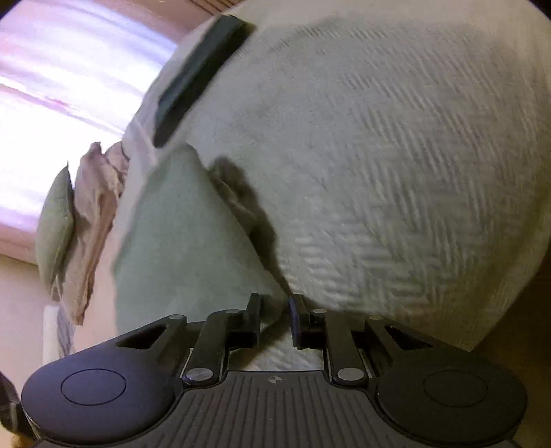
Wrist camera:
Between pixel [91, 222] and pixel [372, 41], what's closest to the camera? pixel [372, 41]
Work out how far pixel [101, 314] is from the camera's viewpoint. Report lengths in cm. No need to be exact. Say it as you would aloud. sixty-four centimetres
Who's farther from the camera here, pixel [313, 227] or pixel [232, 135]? pixel [232, 135]
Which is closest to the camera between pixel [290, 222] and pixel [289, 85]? pixel [290, 222]
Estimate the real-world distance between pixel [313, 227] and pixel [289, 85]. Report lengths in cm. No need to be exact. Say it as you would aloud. eighteen centimetres
